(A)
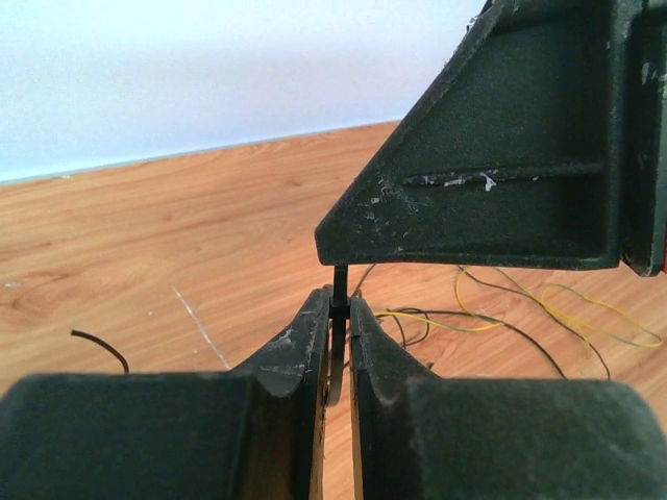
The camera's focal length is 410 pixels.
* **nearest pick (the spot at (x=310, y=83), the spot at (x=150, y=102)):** the spot at (x=150, y=102)
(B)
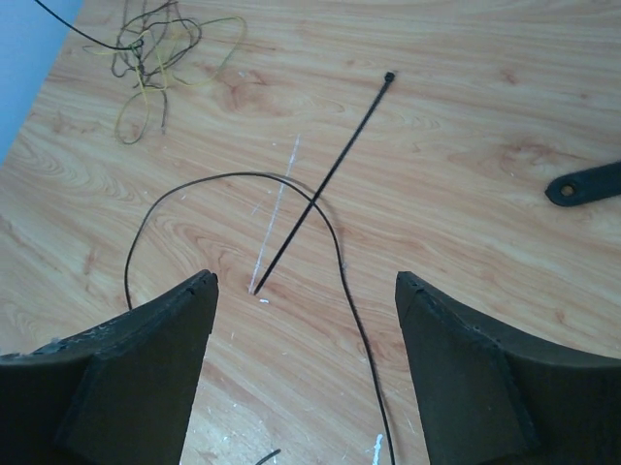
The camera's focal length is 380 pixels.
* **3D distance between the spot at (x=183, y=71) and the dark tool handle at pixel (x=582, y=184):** 45.8 cm
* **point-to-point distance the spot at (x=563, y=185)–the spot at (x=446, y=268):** 10.3 cm
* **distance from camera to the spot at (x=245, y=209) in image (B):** 39.4 cm
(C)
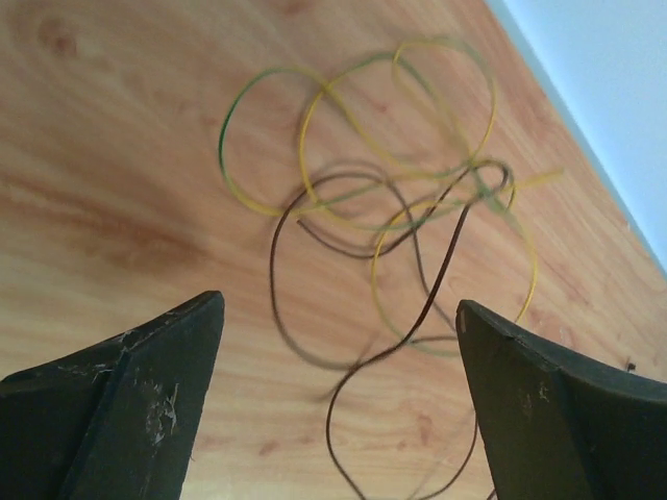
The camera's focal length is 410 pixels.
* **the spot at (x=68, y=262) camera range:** 13.4 cm
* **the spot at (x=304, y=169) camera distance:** 18.0 cm
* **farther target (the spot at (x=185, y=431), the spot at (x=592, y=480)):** the spot at (x=185, y=431)
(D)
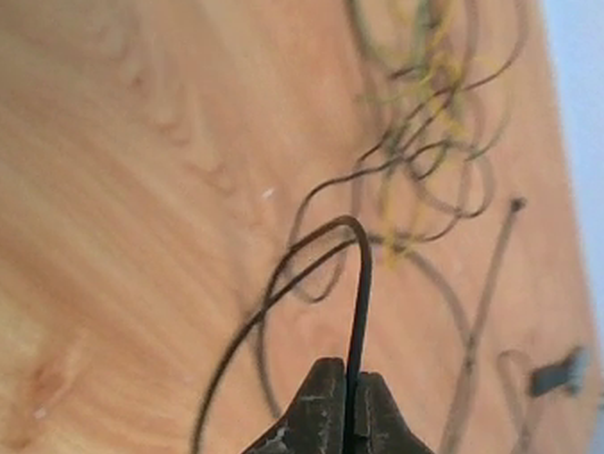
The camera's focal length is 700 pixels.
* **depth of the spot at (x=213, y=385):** 26.3 cm
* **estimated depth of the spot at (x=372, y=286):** 35.5 cm
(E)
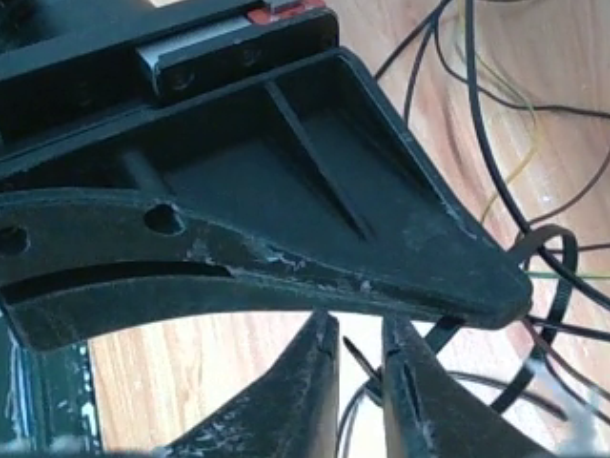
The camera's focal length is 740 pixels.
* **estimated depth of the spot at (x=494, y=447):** 7.9 cm
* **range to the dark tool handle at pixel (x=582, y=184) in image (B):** 26.7 cm
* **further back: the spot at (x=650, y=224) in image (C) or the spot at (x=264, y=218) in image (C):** the spot at (x=650, y=224) in image (C)
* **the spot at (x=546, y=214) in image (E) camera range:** 30.0 cm
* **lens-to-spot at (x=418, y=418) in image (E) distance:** 8.9 cm
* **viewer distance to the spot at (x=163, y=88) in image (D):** 23.2 cm
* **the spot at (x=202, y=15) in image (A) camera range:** 40.5 cm
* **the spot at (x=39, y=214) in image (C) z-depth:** 12.8 cm
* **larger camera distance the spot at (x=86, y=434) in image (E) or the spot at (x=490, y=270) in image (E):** the spot at (x=86, y=434) in image (E)
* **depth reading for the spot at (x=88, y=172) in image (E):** 17.1 cm
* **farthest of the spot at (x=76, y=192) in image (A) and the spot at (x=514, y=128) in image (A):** the spot at (x=76, y=192) in image (A)
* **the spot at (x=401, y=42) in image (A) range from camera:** 55.9 cm
